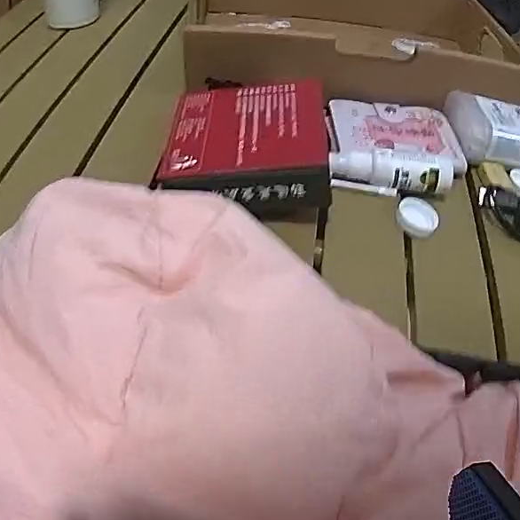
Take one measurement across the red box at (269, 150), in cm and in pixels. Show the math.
Real size ≈ 10.3 cm
Endpoints: (161, 160), (329, 145)
Size in pixels = √((329 - 161)² + (160 - 145)²) = 169 px
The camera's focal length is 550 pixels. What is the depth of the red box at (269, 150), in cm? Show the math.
Depth = focal length · real size / size in pixels = 550 · 10.3 / 169 = 33.5 cm
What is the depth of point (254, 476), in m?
0.18
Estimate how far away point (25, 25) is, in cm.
55.1
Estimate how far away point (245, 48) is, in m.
0.40
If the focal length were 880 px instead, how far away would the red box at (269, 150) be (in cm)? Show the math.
Depth = focal length · real size / size in pixels = 880 · 10.3 / 169 = 53.6 cm
